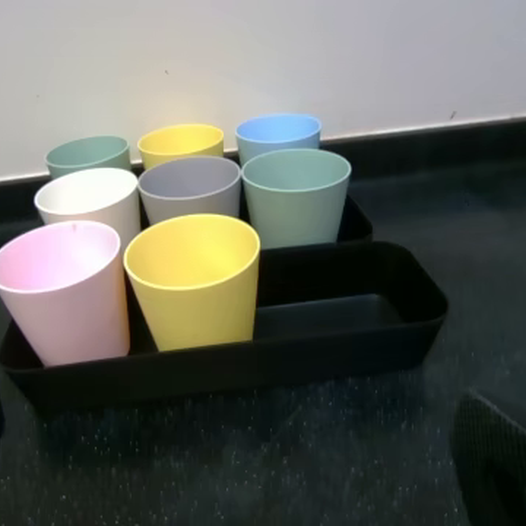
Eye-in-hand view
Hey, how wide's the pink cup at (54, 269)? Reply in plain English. 64 mm or so.
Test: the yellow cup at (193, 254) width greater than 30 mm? Yes
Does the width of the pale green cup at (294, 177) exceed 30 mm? Yes
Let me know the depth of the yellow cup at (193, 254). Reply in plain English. Its depth is about 300 mm.
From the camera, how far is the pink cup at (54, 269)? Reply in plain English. The depth is 302 mm.
